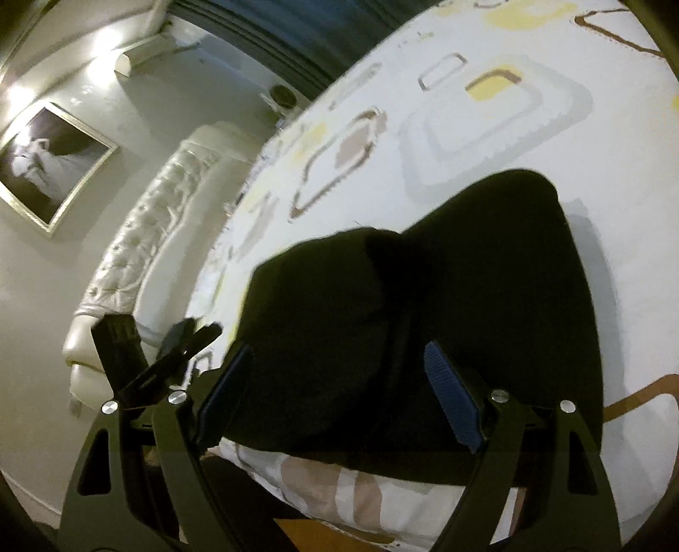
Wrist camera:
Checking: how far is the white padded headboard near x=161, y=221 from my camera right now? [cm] Around 118.6 centimeters.
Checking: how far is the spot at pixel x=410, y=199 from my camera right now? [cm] Around 26.4 centimeters.
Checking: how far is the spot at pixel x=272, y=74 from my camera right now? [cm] Around 232.5 centimeters.
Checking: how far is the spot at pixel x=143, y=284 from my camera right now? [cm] Around 99.9 centimeters.
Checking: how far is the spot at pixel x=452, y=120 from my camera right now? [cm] Around 26.7 centimeters.
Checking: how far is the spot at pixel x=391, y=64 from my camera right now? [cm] Around 61.7 centimeters.
